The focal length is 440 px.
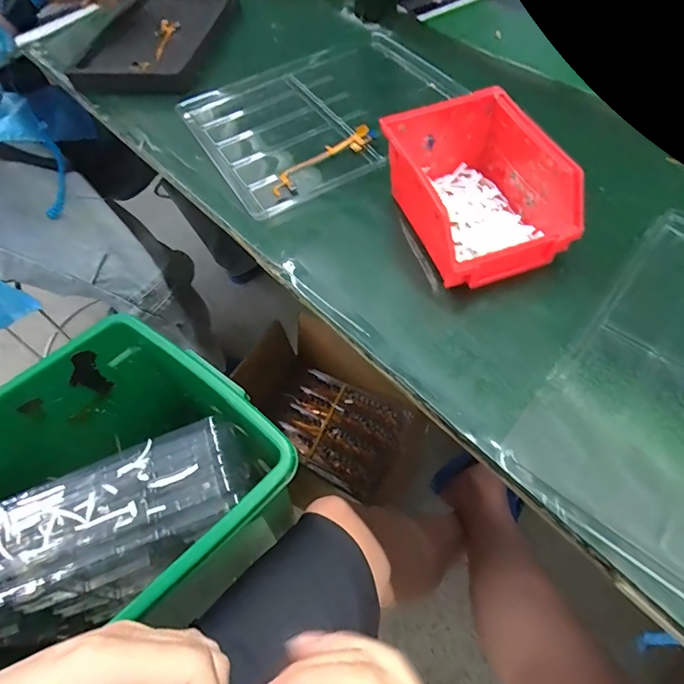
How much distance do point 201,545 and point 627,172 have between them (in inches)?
20.23

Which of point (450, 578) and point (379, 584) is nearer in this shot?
point (379, 584)

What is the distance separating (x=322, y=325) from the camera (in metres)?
0.948

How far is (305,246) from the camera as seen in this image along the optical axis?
0.386 metres

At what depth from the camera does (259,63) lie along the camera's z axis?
2.034 ft

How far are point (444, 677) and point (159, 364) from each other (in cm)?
72.6

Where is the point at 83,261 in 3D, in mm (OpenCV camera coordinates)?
(-395, -123, 680)

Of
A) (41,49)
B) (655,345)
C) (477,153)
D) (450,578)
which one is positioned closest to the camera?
(655,345)

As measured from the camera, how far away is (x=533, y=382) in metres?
0.301

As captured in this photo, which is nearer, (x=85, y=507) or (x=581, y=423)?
(x=581, y=423)

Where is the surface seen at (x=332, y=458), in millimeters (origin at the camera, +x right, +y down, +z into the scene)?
(-18, 214, 819)

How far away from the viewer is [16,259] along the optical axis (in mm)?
691

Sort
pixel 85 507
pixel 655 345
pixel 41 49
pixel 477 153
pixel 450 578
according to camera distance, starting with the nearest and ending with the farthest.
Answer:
pixel 655 345 → pixel 477 153 → pixel 85 507 → pixel 41 49 → pixel 450 578

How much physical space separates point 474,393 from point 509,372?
0.098 feet

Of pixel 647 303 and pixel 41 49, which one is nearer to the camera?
pixel 647 303

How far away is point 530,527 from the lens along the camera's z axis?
91.8 cm

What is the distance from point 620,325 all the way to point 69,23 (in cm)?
93.2

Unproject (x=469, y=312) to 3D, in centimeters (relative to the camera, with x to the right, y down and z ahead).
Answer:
(9.7, -2.3, 34.0)

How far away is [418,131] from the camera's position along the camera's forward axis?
373 mm

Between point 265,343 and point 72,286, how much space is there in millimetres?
326

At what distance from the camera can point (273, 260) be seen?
0.379 meters

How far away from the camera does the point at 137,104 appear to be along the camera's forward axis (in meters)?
0.575

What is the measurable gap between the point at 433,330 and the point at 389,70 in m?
0.399
